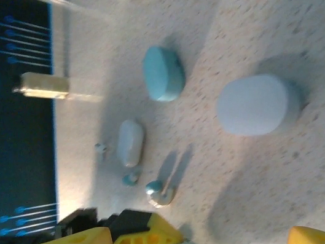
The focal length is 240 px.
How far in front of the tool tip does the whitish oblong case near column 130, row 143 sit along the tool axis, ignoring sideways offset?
The gripper's remaining advance to be level with the whitish oblong case near column 130, row 143 is 21.0 centimeters.

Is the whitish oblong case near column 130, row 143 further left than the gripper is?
Yes.

